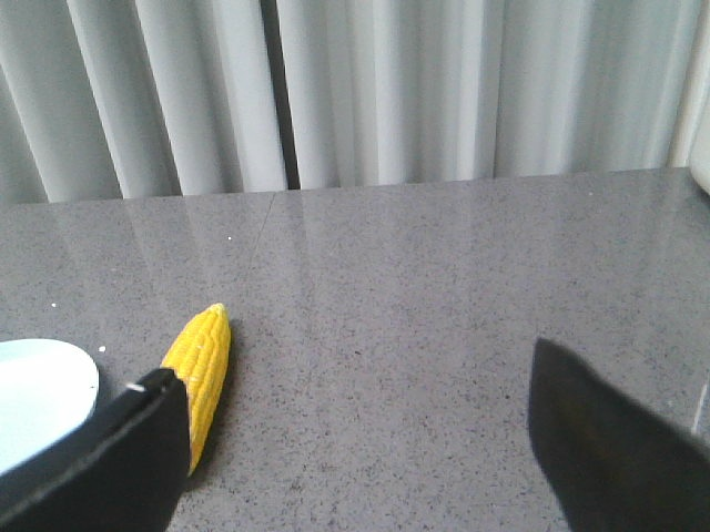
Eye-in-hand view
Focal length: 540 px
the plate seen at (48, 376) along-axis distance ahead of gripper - 297 millimeters
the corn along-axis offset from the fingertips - 259 millimeters
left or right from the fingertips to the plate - left
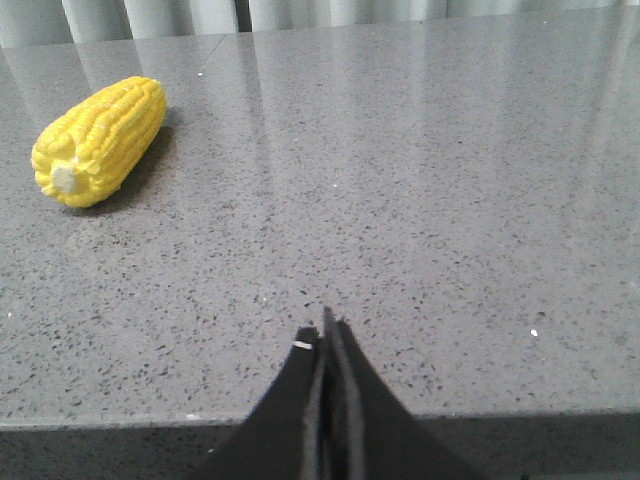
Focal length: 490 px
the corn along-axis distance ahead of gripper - 172 millimeters
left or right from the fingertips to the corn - left
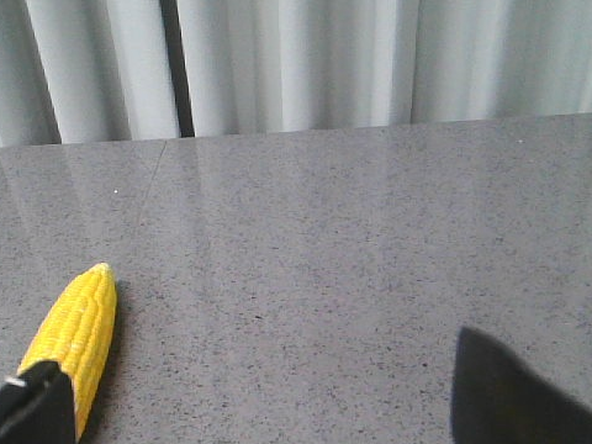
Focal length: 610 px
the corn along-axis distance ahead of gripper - 245 millimeters
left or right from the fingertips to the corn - left
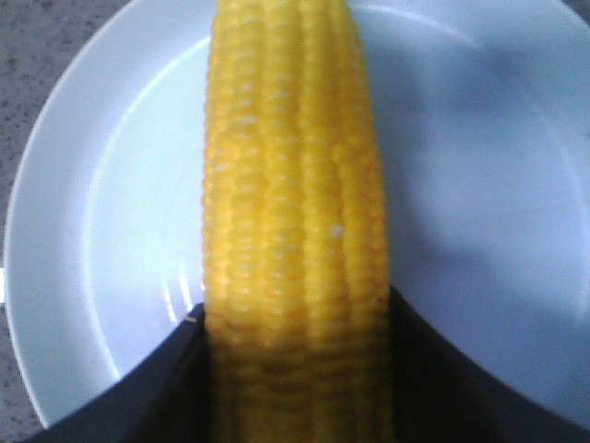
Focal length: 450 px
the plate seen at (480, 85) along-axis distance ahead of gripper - 39 millimeters
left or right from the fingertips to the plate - right
